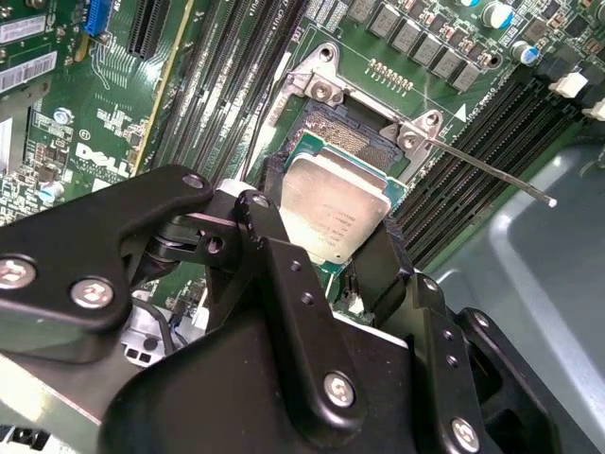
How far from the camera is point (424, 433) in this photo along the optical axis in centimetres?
6.9

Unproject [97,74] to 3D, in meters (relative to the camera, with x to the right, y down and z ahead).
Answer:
(-0.088, -0.065, 0.161)

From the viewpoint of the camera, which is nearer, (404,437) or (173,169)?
(404,437)

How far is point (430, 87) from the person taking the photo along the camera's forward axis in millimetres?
161

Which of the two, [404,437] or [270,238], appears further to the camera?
[270,238]

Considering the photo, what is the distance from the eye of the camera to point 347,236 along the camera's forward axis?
0.511ft

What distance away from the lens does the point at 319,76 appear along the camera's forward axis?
15.6 centimetres

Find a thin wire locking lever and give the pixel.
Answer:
[492, 173]

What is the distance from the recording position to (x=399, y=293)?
12.5cm

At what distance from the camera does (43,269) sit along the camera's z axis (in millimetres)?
61

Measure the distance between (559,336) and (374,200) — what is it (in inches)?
3.56

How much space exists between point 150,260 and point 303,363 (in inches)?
2.22

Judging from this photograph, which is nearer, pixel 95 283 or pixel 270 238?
pixel 95 283

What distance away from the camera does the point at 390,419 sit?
0.236 ft

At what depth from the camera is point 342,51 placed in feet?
0.503

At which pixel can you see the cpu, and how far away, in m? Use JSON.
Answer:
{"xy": [337, 203], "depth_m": 0.147}

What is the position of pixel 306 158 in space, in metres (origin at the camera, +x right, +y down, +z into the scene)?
(0.002, -0.024, 0.139)

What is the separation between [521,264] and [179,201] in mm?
159
